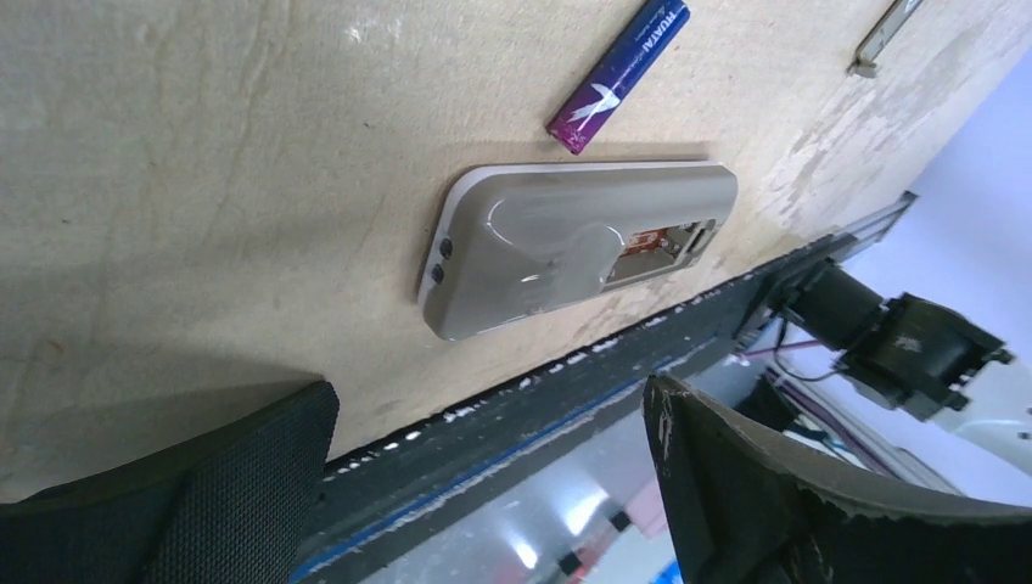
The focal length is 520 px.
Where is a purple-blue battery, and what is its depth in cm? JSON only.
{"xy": [607, 91], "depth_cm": 12.7}
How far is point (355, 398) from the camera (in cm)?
16.0
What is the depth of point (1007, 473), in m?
0.639
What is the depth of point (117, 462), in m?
0.116
